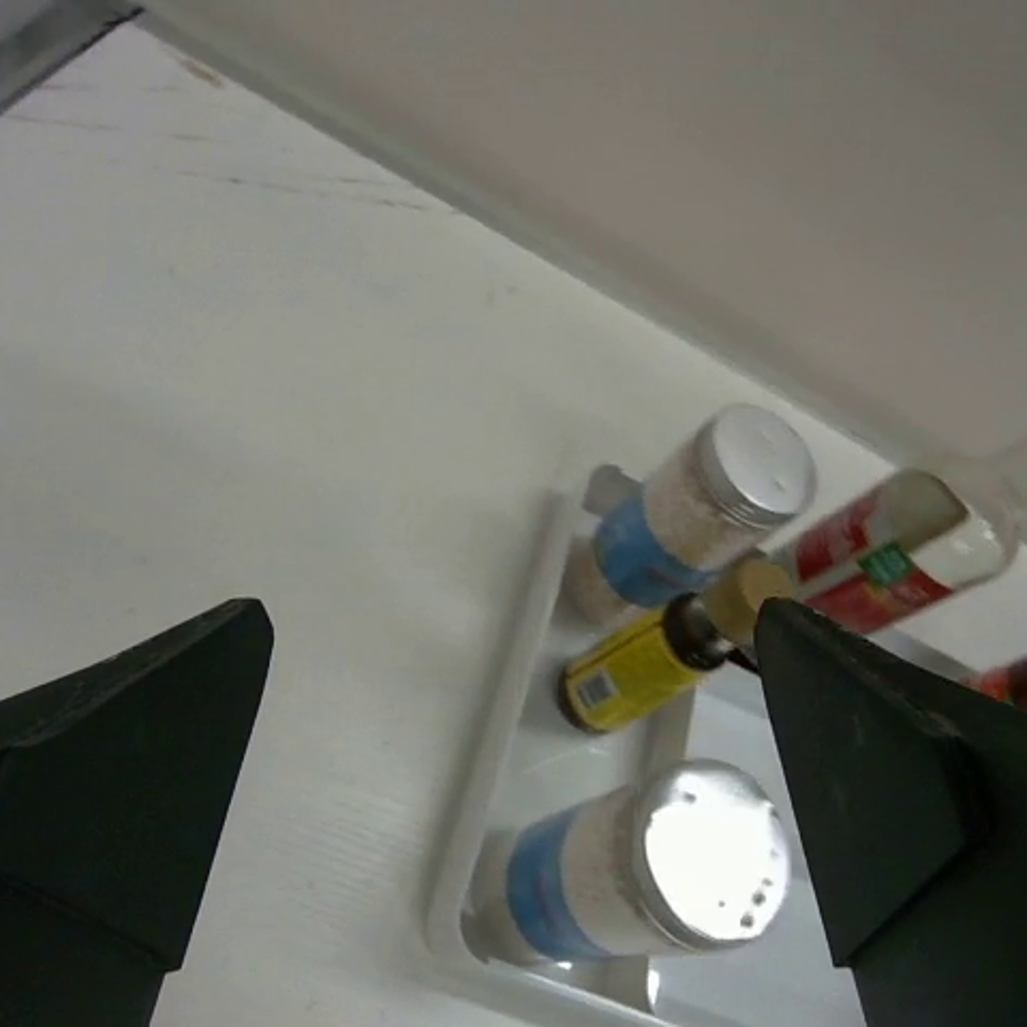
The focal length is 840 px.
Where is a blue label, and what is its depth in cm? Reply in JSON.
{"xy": [535, 893], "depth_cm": 32.7}
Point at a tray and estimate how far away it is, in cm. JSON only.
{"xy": [535, 764], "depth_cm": 41.8}
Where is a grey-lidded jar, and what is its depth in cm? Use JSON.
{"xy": [739, 480], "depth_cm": 35.5}
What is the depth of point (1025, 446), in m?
0.347
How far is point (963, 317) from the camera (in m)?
0.583
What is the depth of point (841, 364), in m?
0.649
